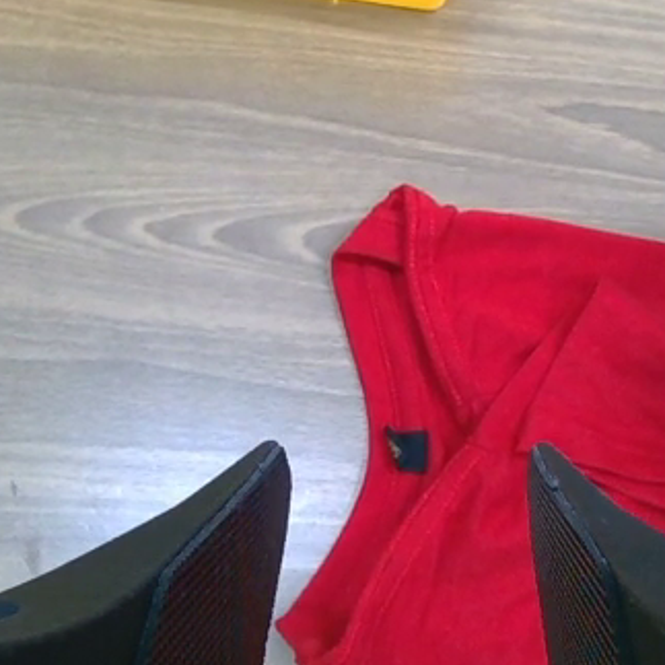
<question>Which vertical edge of the picture, right or left, is furthest from the red cloth near (507, 332)?</question>
<answer>left</answer>
<question>If the frame stays fixed, which way must the picture move to put the red cloth near (507, 332) in the centre, left or right?</question>
<answer>left</answer>
